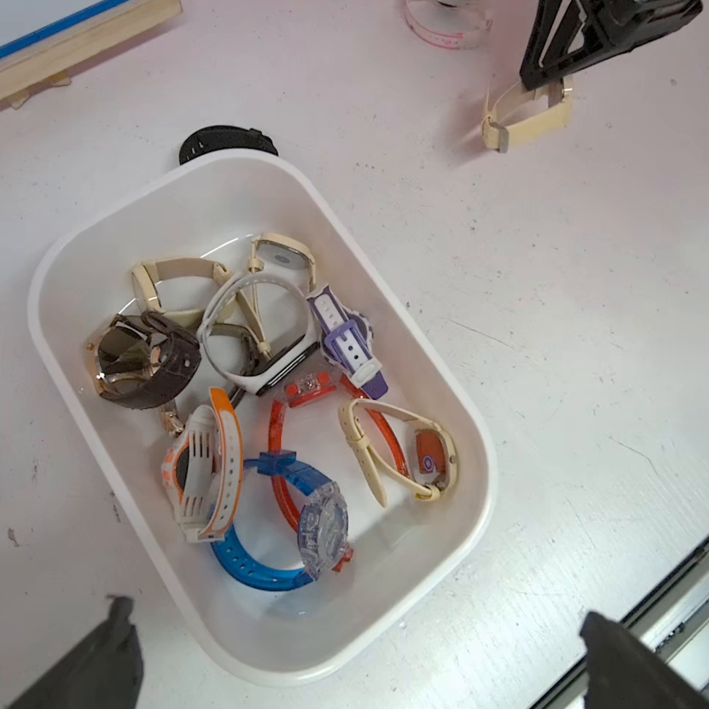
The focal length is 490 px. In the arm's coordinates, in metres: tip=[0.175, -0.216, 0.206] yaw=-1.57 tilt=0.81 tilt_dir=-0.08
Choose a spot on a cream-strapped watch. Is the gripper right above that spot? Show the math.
Cream-strapped watch: pixel (437, 468)
Spot straight below the gripper: (327, 587)
Offset right in the picture ≈ 0.062 m
Offset up in the picture ≈ 0.060 m
Picture right, in the arm's axes = (cos(yaw), sin(yaw)) = (cos(-1.57), sin(-1.57)) = (0.001, -1.000)
Picture up, in the arm's axes = (-sin(yaw), cos(yaw)) = (1.000, 0.001)
Move = offset right × picture right + offset up × picture up = 0.062 × (0.001, -1.000) + 0.060 × (1.000, 0.001) = (0.060, -0.062) m
Target = tip + move = (0.175, -0.216) + (0.060, -0.062) = (0.235, -0.278) m
Distance to move = √(0.060² + (-0.062)²) = 0.086 m
Lined up (within 0.02 m)? 0.086 ≥ 0.02, so no
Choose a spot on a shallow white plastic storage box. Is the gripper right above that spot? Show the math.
Shallow white plastic storage box: pixel (281, 639)
Spot straight below the gripper: (327, 587)
Offset right in the picture ≈ -0.024 m
Offset up in the picture ≈ -0.021 m
Picture right, in the arm's axes = (cos(yaw), sin(yaw)) = (cos(-1.57), sin(-1.57)) = (0.001, -1.000)
Picture up, in the arm's axes = (-sin(yaw), cos(yaw)) = (1.000, 0.001)
Move = offset right × picture right + offset up × picture up = -0.024 × (0.001, -1.000) + (-0.021) × (1.000, 0.001) = (-0.021, 0.024) m
Target = tip + move = (0.175, -0.216) + (-0.021, 0.024) = (0.154, -0.192) m
Distance to move = √((-0.021)² + 0.024²) = 0.032 m
Lined up (within 0.02 m)? 0.032 ≥ 0.02, so no
